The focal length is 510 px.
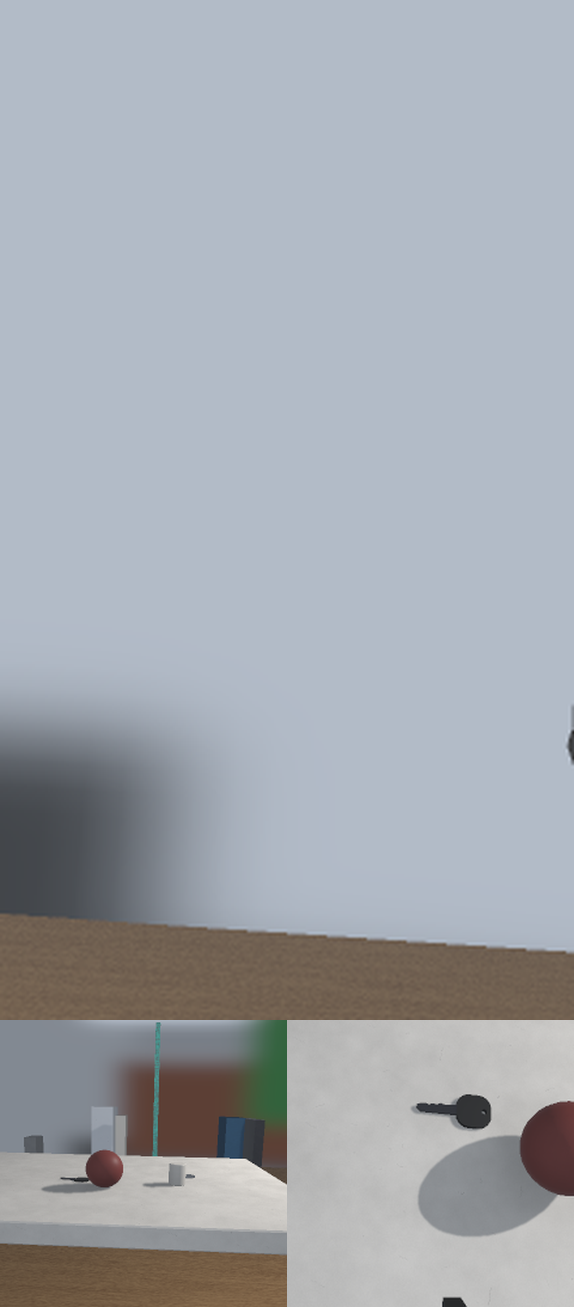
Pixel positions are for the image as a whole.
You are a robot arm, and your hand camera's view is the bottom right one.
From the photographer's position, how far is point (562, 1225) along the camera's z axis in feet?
1.25

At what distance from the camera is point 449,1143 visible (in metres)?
0.38

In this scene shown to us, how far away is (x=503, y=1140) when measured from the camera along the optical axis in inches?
15.48

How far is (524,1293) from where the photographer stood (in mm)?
363

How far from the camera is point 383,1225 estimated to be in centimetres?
35.5

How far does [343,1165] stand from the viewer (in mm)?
362

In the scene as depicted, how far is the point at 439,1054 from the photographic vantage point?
40.5 cm
